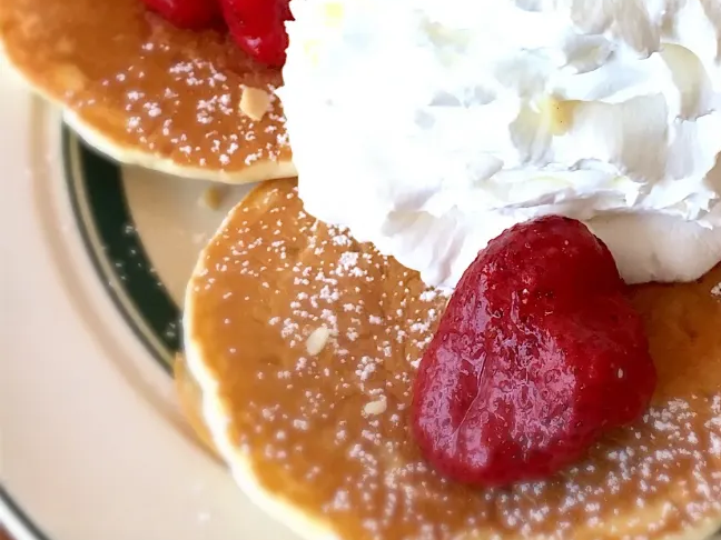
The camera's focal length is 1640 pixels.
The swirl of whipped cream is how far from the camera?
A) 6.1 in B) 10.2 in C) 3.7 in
B
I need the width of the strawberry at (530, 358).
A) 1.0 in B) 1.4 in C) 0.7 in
B
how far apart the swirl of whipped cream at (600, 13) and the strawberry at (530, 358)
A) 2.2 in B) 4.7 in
A
